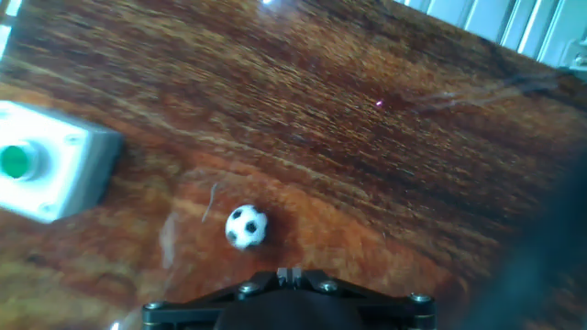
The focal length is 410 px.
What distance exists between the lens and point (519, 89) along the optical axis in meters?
0.394

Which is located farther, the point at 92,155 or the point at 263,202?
the point at 263,202

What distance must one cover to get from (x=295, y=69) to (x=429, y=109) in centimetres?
13.1

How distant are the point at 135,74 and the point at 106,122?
0.049 m

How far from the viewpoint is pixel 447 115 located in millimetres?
389

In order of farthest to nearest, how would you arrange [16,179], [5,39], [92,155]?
[5,39]
[92,155]
[16,179]

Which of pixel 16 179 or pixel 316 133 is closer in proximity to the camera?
pixel 16 179

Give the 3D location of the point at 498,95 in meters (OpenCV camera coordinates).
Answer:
(0.190, -0.061, 0.392)

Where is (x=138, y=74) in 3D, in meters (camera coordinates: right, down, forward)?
(-0.140, -0.077, 0.371)

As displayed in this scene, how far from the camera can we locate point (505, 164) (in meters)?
0.394

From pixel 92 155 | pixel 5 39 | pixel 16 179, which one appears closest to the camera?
pixel 16 179

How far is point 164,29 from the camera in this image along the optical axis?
0.371 meters

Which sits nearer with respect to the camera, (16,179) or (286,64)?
(16,179)

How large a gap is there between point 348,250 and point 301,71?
0.171 meters

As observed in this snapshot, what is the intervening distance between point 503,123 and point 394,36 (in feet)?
0.433

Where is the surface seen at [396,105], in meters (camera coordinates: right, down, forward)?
(0.093, -0.051, 0.386)

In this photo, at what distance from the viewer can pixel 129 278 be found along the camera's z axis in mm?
372

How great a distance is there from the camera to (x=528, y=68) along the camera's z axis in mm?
394

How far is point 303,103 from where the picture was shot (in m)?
0.381

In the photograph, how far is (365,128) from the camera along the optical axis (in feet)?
1.262

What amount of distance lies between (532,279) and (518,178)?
98 millimetres

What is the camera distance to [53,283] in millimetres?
368

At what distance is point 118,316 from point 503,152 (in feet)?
1.260
